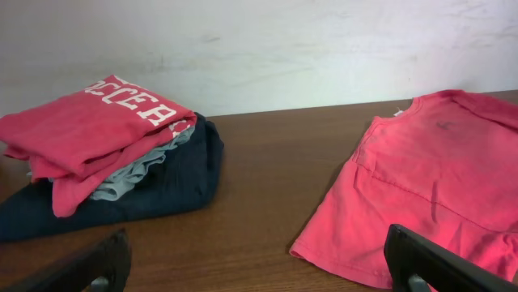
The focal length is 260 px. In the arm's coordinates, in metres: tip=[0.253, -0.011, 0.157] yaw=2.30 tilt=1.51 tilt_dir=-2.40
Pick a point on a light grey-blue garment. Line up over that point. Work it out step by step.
Light grey-blue garment: at (119, 182)
Going straight down, the gripper lands: below the picture
Error right in the picture ≈ -0.178 m
Error up in the picture ≈ 0.185 m
Picture right, in the arm's axes = (cos(yaw), sin(yaw)) = (cos(2.30), sin(2.30)) = (-0.666, 0.746)
Picture up, in the arm's axes = (-sin(yaw), cos(yaw)) = (-0.746, -0.666)
Move = error right × picture right + error up × picture up = -0.178 × (-0.666, 0.746) + 0.185 × (-0.746, -0.666) = (-0.019, -0.256) m
Goal = tip + move = (0.253, -0.011) + (-0.019, -0.256) = (0.234, -0.267) m
Length of the move = √((-0.019)² + (-0.256)²) = 0.257 m
Lined up to begin with (within 0.02 m)? 0.257 ≥ 0.02, so no
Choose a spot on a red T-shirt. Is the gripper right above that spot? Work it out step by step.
Red T-shirt: at (429, 175)
Going straight down, the gripper lands: below the picture
Error right in the picture ≈ 0.238 m
Error up in the picture ≈ 0.246 m
Picture right, in the arm's axes = (cos(yaw), sin(yaw)) = (cos(2.30), sin(2.30)) = (-0.666, 0.746)
Picture up, in the arm's axes = (-sin(yaw), cos(yaw)) = (-0.746, -0.666)
Move = error right × picture right + error up × picture up = 0.238 × (-0.666, 0.746) + 0.246 × (-0.746, -0.666) = (-0.342, 0.014) m
Goal = tip + move = (0.253, -0.011) + (-0.342, 0.014) = (-0.089, 0.003) m
Length of the move = √((-0.342)² + 0.014²) = 0.342 m
Lined up (within 0.02 m)? 0.342 ≥ 0.02, so no
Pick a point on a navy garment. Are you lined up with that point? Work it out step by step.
Navy garment: at (175, 190)
Going straight down, the gripper lands: below the picture
Error right in the picture ≈ -0.117 m
Error up in the picture ≈ 0.197 m
Picture right, in the arm's axes = (cos(yaw), sin(yaw)) = (cos(2.30), sin(2.30)) = (-0.666, 0.746)
Picture up, in the arm's axes = (-sin(yaw), cos(yaw)) = (-0.746, -0.666)
Move = error right × picture right + error up × picture up = -0.117 × (-0.666, 0.746) + 0.197 × (-0.746, -0.666) = (-0.069, -0.218) m
Goal = tip + move = (0.253, -0.011) + (-0.069, -0.218) = (0.184, -0.229) m
Length of the move = √((-0.069)² + (-0.218)²) = 0.229 m
Lined up (within 0.02 m)? 0.229 ≥ 0.02, so no
